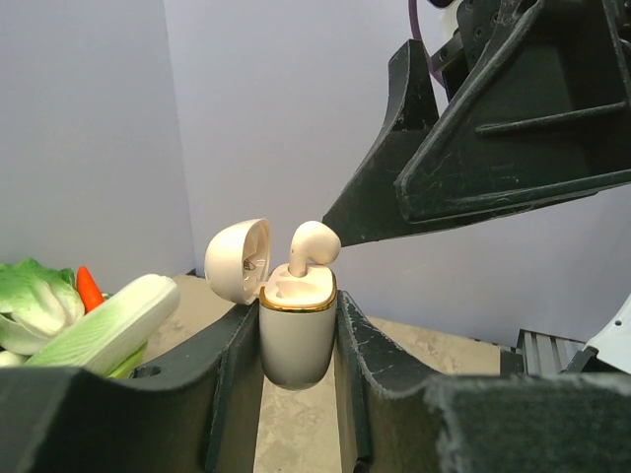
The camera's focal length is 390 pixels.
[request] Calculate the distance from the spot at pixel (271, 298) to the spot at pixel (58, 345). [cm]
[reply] around 44 cm
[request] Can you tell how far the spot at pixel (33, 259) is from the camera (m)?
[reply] around 0.59 m
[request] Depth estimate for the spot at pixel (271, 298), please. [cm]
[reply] around 11 cm
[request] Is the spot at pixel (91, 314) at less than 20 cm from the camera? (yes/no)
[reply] no
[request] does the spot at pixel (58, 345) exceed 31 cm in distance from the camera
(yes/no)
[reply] yes
